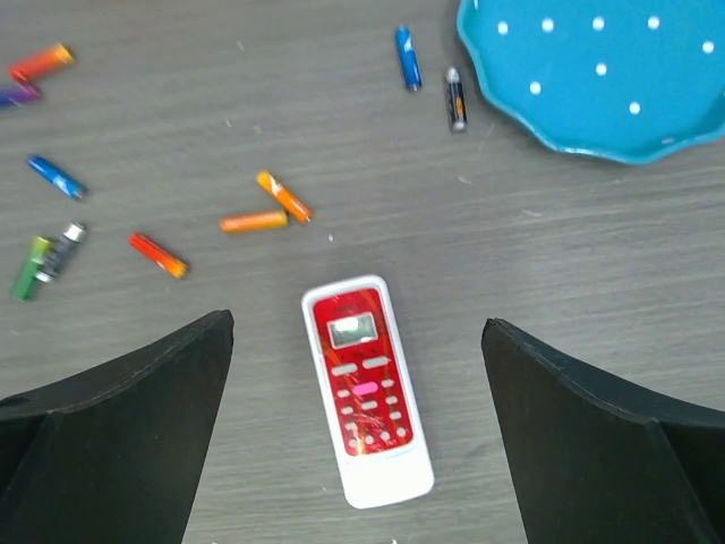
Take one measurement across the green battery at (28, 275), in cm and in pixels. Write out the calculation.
Actual size ≈ 4.3 cm
Opposite edges: (19, 300), (44, 238)
Apparent size = √((44 − 19)² + (300 − 238)²) = 67 px
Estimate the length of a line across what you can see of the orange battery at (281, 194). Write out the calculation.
Actual size ≈ 4.6 cm
Opposite edges: (259, 173), (309, 220)
Apparent size = √((309 − 259)² + (220 − 173)²) = 69 px
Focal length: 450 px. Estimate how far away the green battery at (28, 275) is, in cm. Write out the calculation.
Distance from the camera = focal length × actual size ÷ apparent size = 450 × 4.3 ÷ 67 = 28.9 cm
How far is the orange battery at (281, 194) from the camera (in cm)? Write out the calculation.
Distance from the camera = focal length × actual size ÷ apparent size = 450 × 4.6 ÷ 69 = 30.0 cm
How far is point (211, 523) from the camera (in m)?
0.272
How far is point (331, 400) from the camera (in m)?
0.261
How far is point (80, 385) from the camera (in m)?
0.084
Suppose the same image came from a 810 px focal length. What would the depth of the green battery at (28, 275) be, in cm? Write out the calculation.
Distance from the camera = focal length × actual size ÷ apparent size = 810 × 4.3 ÷ 67 = 52.0 cm
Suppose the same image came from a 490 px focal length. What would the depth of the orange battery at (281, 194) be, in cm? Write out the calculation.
Distance from the camera = focal length × actual size ÷ apparent size = 490 × 4.6 ÷ 69 = 32.7 cm
